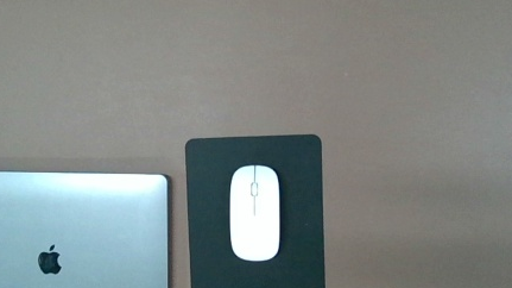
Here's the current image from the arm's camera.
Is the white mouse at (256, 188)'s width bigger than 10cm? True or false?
False.
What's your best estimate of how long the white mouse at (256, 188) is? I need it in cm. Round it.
11
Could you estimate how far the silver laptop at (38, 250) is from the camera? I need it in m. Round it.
0.57
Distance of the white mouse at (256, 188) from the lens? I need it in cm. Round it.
54
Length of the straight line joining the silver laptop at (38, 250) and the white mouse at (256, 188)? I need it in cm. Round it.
29
